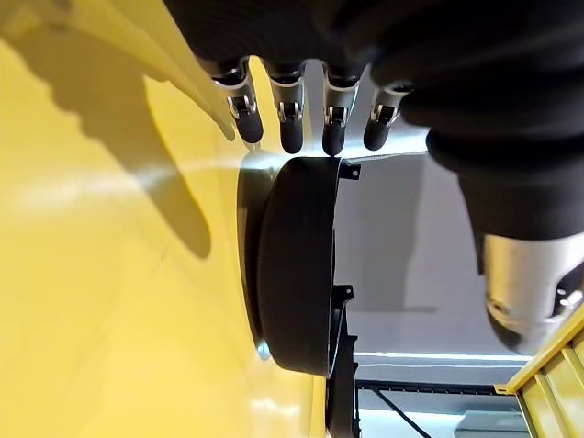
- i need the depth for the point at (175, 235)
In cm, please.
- 11.2 centimeters
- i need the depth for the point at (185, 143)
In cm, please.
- 12.0 centimeters
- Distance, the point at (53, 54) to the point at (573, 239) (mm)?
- 148 millimeters
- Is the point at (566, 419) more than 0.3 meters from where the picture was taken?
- Yes
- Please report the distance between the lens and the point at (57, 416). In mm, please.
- 67 millimeters
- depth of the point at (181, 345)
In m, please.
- 0.113 meters
